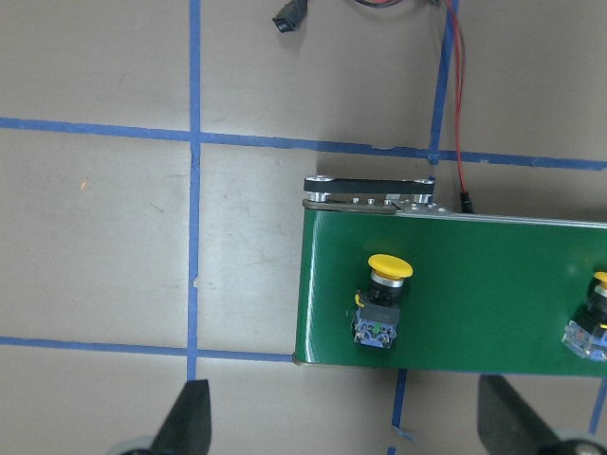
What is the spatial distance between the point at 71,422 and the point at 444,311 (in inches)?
17.45

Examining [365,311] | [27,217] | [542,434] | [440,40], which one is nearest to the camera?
[542,434]

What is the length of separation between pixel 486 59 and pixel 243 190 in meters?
0.270

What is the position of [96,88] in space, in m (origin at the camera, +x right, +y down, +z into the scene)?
(-0.203, -0.136, 0.425)

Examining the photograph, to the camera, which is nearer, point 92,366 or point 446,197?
point 446,197

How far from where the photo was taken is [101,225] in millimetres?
457

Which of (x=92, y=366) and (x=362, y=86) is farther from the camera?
(x=92, y=366)

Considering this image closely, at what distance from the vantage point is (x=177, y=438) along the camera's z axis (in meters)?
0.112

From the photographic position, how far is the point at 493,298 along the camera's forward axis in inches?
15.96

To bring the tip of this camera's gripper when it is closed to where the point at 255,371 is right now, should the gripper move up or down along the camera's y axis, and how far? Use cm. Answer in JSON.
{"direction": "down", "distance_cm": 10.4}

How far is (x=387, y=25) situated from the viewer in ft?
1.361

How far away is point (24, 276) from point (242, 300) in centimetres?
23.4

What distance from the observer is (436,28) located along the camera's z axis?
41.6 centimetres

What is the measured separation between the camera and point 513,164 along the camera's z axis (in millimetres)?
449

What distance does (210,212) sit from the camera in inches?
17.93

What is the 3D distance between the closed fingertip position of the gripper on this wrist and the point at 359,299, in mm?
238

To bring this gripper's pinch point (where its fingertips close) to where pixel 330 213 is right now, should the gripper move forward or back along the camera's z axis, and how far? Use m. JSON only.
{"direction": "forward", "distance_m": 0.224}

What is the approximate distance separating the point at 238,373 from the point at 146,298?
0.439 ft

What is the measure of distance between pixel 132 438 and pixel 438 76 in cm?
52.7

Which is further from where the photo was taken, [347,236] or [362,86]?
[362,86]

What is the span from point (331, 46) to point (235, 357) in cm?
34.4

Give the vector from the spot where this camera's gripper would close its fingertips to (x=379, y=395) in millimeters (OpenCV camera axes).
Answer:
(73, 136, 350)

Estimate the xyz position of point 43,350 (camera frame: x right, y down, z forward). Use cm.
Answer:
(-29.4, 13.5, 49.0)

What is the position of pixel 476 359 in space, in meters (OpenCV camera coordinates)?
(0.163, 0.125, 0.419)

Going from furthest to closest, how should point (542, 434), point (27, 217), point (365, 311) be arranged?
1. point (27, 217)
2. point (365, 311)
3. point (542, 434)

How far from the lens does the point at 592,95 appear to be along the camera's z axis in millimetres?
434

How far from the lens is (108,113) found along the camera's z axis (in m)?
0.430
